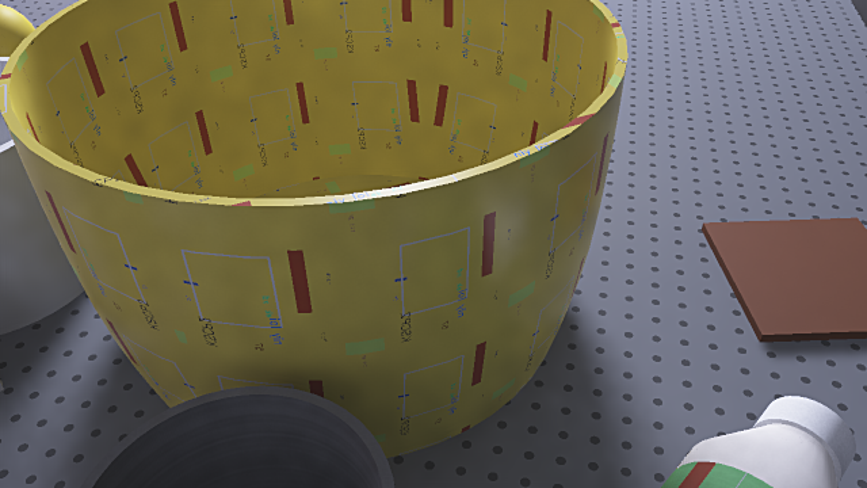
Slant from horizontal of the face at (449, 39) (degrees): 88 degrees
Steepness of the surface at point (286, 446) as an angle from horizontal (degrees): 86 degrees
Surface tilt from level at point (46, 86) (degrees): 90 degrees
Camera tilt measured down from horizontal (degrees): 39 degrees
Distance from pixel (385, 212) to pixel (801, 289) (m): 0.239 m
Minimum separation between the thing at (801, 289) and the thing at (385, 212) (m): 0.079 m
